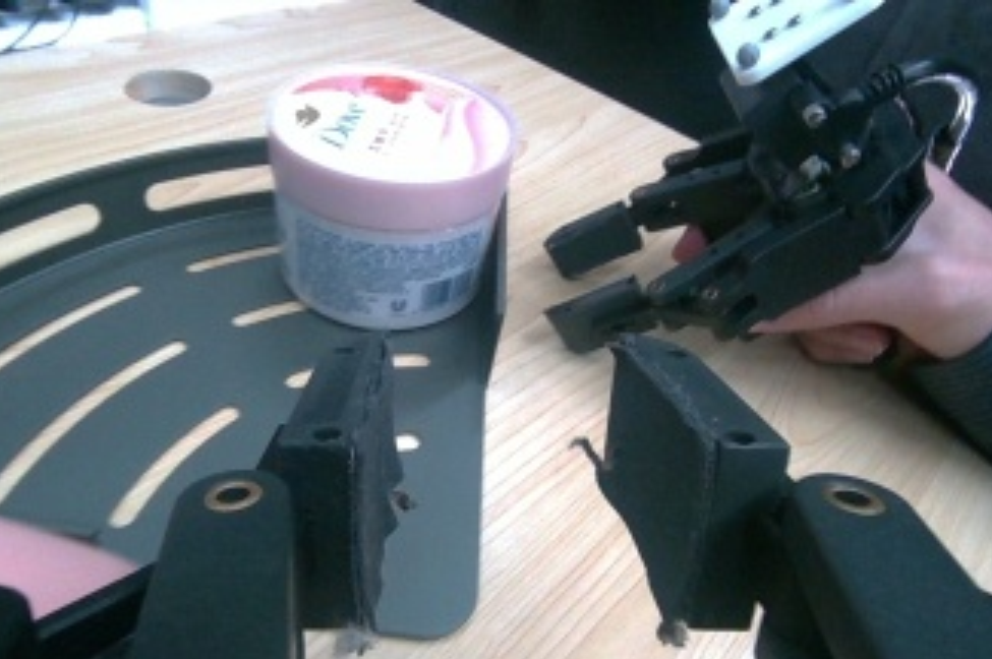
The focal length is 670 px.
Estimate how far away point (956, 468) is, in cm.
26.5
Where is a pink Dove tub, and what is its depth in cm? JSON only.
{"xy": [392, 138], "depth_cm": 24.4}
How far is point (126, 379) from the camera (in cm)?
24.2
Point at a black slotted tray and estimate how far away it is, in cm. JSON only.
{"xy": [129, 367], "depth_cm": 24.6}
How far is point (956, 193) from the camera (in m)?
0.241
